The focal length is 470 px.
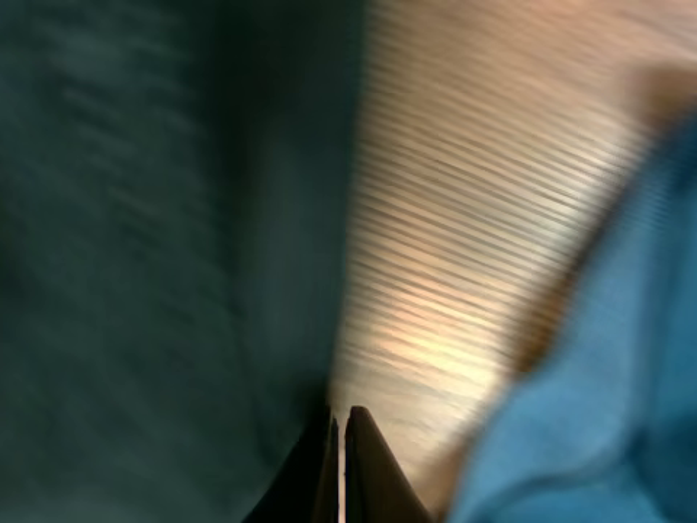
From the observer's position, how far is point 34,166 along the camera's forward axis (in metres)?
0.11

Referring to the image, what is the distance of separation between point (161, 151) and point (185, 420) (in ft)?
0.26

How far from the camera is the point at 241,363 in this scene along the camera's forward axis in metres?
0.13

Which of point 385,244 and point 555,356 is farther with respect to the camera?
point 555,356

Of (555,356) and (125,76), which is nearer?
(125,76)

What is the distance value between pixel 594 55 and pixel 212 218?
0.316 feet

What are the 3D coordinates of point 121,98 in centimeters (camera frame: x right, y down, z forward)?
(-5.1, -3.7, 10.6)

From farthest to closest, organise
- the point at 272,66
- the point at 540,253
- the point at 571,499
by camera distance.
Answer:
the point at 571,499
the point at 540,253
the point at 272,66

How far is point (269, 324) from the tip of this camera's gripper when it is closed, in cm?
4.2

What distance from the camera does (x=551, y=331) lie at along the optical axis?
0.455 ft

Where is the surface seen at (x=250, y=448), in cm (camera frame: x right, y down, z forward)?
(-3.0, 5.7, 14.4)

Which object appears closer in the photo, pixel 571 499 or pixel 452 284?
pixel 452 284

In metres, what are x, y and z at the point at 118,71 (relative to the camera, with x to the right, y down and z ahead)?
(-0.051, -0.042, 0.103)

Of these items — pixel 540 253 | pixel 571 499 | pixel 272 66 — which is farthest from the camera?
pixel 571 499

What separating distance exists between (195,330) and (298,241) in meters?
0.04

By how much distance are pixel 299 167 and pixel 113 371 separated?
7.8 cm

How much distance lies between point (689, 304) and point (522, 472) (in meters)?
0.07

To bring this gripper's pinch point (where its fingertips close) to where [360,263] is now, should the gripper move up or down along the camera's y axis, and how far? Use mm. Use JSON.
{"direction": "up", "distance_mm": 33}

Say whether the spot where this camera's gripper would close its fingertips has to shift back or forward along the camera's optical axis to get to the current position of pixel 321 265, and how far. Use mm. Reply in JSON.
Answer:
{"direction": "forward", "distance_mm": 28}

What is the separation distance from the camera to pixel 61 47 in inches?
3.92

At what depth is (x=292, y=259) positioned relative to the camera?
121mm

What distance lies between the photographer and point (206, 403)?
0.14 m

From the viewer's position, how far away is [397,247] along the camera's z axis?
0.400 feet

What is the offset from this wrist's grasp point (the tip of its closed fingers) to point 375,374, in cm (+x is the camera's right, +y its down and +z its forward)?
(0.9, -0.1, 4.5)

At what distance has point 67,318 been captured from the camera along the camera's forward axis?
0.12 metres

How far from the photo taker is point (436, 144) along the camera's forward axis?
111 millimetres

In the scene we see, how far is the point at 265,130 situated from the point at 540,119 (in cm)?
6.4
